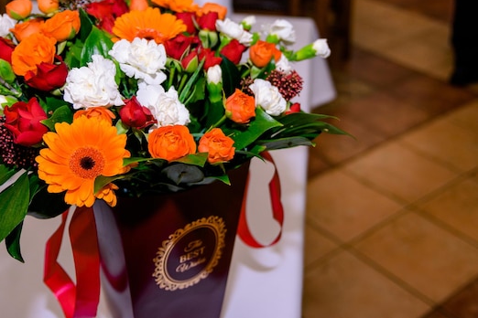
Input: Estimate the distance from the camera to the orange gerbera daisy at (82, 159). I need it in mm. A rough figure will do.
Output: The depth is 962 millimetres.
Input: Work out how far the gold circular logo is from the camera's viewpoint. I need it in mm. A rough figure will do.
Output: Approximately 1076 millimetres.
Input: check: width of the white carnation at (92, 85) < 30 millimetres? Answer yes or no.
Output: No
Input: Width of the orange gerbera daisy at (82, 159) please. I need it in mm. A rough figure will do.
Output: Just about 98 millimetres.
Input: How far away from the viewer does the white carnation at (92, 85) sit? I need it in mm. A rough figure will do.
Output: Its depth is about 974 millimetres.
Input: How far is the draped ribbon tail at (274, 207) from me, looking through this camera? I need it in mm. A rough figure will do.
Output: Looks like 1213 millimetres.
